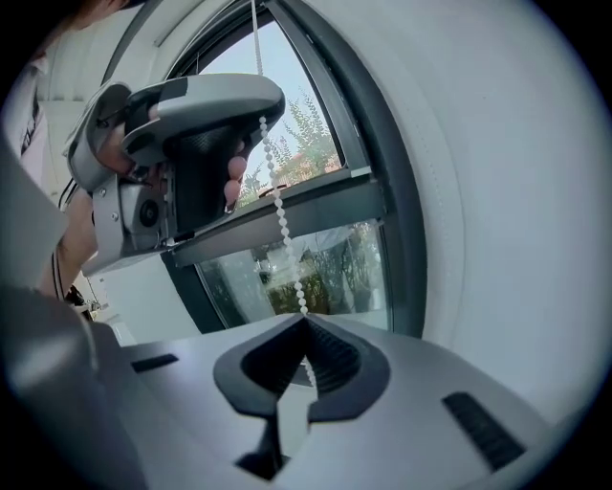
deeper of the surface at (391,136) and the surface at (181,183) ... the surface at (391,136)
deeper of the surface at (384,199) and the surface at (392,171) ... the surface at (384,199)
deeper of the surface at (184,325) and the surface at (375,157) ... the surface at (184,325)
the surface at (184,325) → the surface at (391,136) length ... 82.7 centimetres
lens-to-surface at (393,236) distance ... 22.2 centimetres
